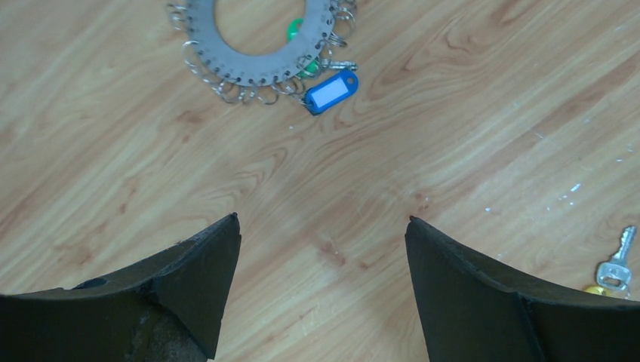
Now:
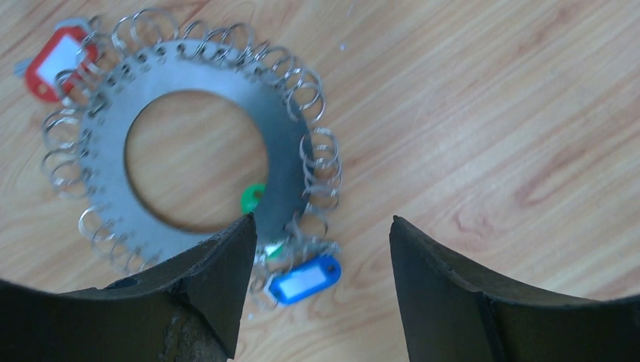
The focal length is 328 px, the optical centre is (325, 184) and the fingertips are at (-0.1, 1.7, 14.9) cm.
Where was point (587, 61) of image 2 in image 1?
out of view
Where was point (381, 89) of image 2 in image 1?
out of view
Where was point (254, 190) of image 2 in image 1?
[296, 22]
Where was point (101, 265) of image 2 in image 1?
[195, 85]
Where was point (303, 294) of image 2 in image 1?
[329, 104]
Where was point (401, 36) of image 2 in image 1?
out of view
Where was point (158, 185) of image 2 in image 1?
[233, 27]
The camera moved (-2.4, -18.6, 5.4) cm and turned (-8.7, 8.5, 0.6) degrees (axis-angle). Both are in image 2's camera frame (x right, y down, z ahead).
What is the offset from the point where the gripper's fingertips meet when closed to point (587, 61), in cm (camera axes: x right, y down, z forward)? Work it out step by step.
Match in image 1: out of view, so can't triangulate
Depth by eye ≈ 18.8 cm
Right of the camera ≈ 15.3 cm
Down from the camera ≈ -7.2 cm
Offset = (right, down, depth) - fingertips = (15.3, -7.2, 18.8) - (-0.1, 1.7, 14.9) = (15.4, -8.9, 3.9) cm
Between the fingers? no
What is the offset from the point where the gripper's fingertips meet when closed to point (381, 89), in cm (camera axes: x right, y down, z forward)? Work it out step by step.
Match in image 1: out of view, so can't triangulate
Depth by eye ≈ 19.1 cm
Right of the camera = (x - centre x) · depth / focal length = (381 - 325) · 19.1 / 328 = 3.3 cm
Down from the camera = (y - centre y) · depth / focal length = (89 - 184) · 19.1 / 328 = -5.5 cm
Offset = (right, down, depth) - fingertips = (3.3, -5.5, 19.1) - (-0.1, 1.7, 14.9) = (3.4, -7.2, 4.2) cm
Between the fingers? no
